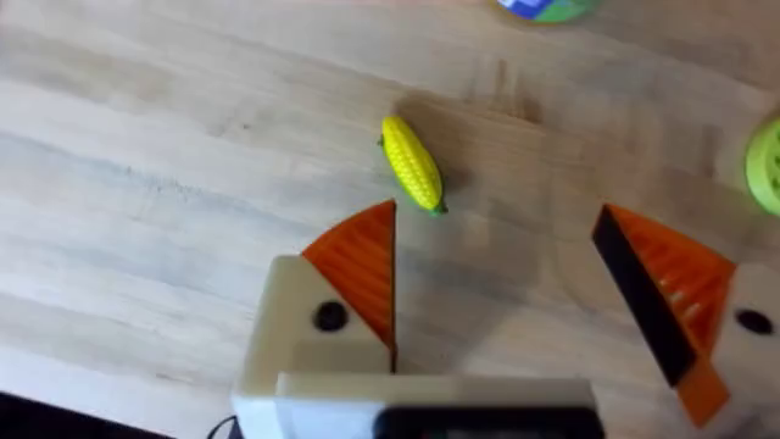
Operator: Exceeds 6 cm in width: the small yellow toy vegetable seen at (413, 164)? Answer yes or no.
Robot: No.
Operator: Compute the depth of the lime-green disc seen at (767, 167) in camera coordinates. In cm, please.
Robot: Roughly 40.4 cm.
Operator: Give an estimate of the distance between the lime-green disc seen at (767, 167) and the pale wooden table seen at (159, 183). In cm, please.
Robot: Roughly 55.0 cm.
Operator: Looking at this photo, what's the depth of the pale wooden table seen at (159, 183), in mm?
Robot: Roughly 396 mm.
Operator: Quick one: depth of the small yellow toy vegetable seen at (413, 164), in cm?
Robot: Roughly 37.1 cm.
